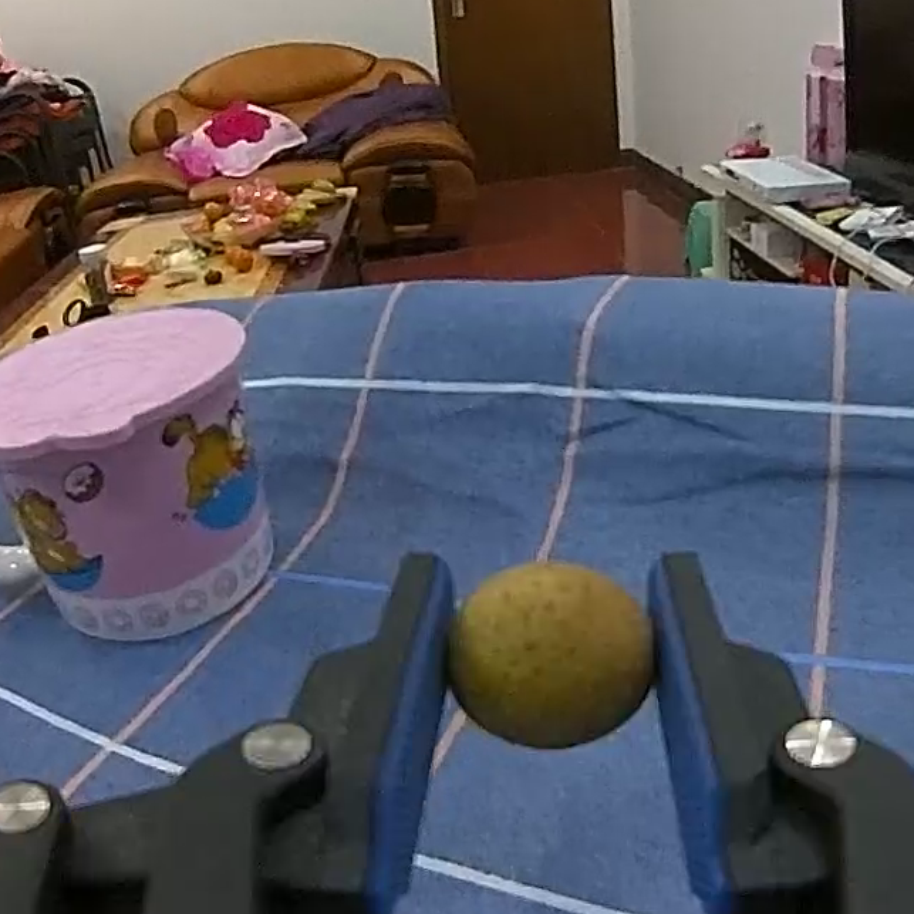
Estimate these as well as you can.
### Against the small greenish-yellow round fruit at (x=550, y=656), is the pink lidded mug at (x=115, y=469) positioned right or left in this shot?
left

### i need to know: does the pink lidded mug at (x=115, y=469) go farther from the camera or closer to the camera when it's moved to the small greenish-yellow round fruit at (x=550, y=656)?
closer

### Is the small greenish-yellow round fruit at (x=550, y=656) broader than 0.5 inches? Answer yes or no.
yes

